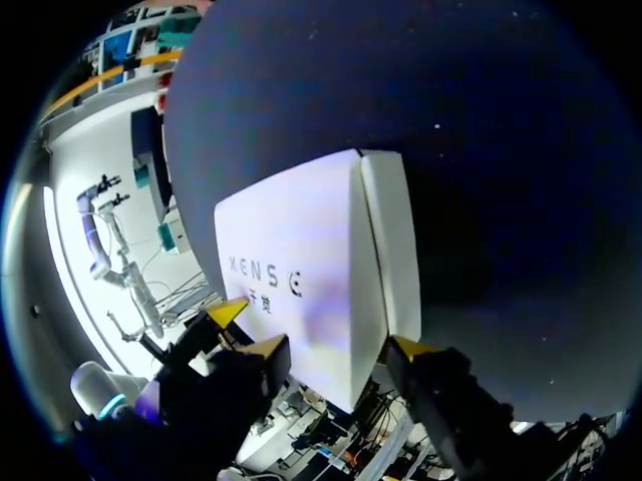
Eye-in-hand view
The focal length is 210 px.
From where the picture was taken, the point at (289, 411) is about 3.302 m away.
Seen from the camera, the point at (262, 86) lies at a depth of 0.140 m.
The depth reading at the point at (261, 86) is 0.141 m.
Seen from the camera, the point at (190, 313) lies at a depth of 1.565 m.
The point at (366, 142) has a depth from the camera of 0.117 m.
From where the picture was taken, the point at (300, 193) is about 0.106 m away.
